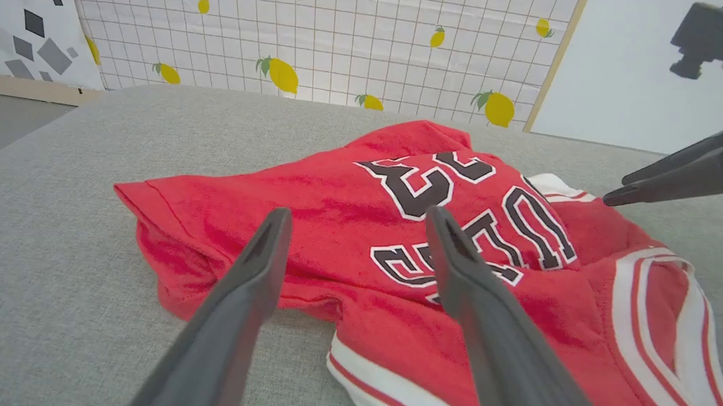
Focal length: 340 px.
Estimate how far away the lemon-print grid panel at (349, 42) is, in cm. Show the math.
Actual span ≈ 122.8 cm
Opposite edges: (95, 42), (567, 42)
Apparent span = 567 - 95 = 472 px
Distance = focal length × actual span / apparent span = 340 × 122.8 / 472 = 88.5 cm
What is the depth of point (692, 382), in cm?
17.0
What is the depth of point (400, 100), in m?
0.91
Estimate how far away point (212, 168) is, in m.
0.29
